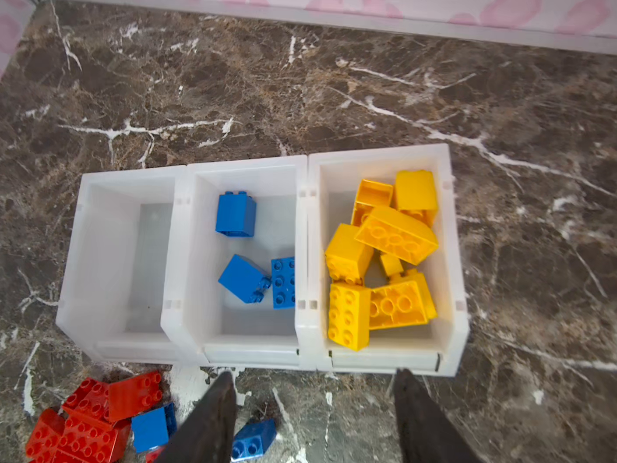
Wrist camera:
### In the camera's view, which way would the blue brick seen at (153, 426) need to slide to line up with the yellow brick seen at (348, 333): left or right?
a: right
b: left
a: right

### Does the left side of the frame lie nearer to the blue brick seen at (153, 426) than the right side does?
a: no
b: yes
b: yes

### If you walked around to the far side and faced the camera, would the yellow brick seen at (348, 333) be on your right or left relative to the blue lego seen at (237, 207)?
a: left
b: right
a: left

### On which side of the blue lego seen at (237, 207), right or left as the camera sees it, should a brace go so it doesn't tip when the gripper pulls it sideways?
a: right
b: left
a: right

